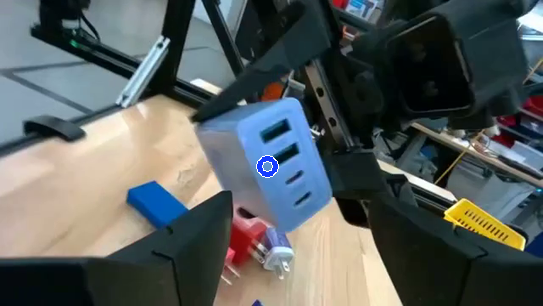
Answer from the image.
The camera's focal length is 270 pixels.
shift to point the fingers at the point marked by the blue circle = 0.5in to the left / 0.7in up
